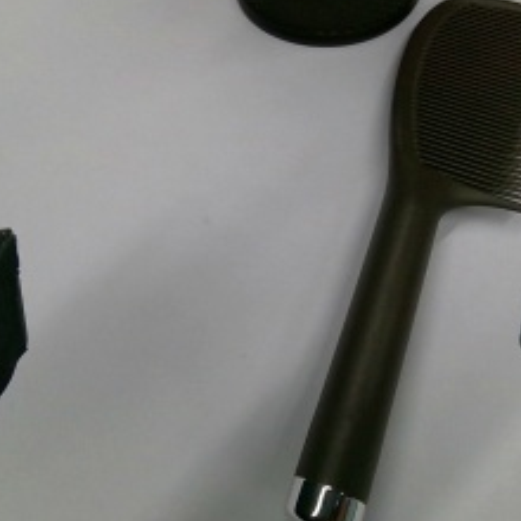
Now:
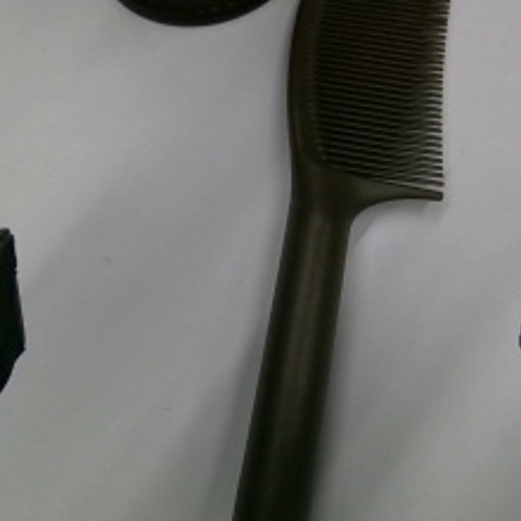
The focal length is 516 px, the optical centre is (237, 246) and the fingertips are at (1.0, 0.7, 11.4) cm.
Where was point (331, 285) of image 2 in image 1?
[415, 274]
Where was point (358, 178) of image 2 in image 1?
[450, 179]
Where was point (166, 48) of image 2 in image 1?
[287, 63]
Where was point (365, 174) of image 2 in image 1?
[456, 179]
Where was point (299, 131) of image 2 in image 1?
[400, 135]
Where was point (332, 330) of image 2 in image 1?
[411, 319]
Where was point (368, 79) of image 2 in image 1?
[466, 105]
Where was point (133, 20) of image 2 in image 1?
[260, 35]
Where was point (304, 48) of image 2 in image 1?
[410, 73]
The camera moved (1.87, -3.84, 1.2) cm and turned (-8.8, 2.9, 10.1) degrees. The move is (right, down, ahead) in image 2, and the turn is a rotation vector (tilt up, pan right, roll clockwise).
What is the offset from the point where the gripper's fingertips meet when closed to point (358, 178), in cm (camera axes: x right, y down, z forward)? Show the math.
Same point in image 1: (450, 179)
Lens distortion: small
Corrected for the turn = (450, 179) rotated by (8.8, -2.9, -10.1) degrees = (405, 63)
Shift in y = 63 - 178 = -115 px
Pixels from centre = 63 - 246 = -183 px
Depth = (focal length · move down - pixels from centre · move ahead) / shift = (516 · (-3.84) - (-183) · 1.2) / (-115) = (-1981.44 - (-219.6)) / (-115) = -1761.84 / (-115) = 15.3 cm
Right of the camera = (x - centre x) · depth / focal length = (358 - 237) · 15.3 / 516 = 3.6 cm
Down from the camera = (y - centre y) · depth / focal length = (178 - 246) · 15.3 / 516 = -2.0 cm
Offset = (right, down, depth) - fingertips = (3.6, -2.0, 15.3) - (1.0, 0.7, 11.4) = (2.6, -2.7, 3.9) cm
Between the fingers? no
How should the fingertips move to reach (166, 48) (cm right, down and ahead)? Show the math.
Same point in image 1: (287, 63)
Lens distortion: small
Corrected for the turn = (287, 63) rotated by (8.8, -2.9, -10.1) degrees = (221, -35)
Shift in y = -35 - 48 = -83 px
Pixels from centre = -35 - 246 = -281 px
Depth = (focal length · move down - pixels from centre · move ahead) / shift = (516 · (-3.84) - (-281) · 1.2) / (-83) = (-1981.44 - (-337.2)) / (-83) = -1644.24 / (-83) = 19.8 cm
Right of the camera = (x - centre x) · depth / focal length = (166 - 237) · 19.8 / 516 = -2.7 cm
Down from the camera = (y - centre y) · depth / focal length = (48 - 246) · 19.8 / 516 = -7.6 cm
Offset = (right, down, depth) - fingertips = (-2.7, -7.6, 19.8) - (1.0, 0.7, 11.4) = (-3.7, -8.3, 8.4) cm
Between the fingers? no
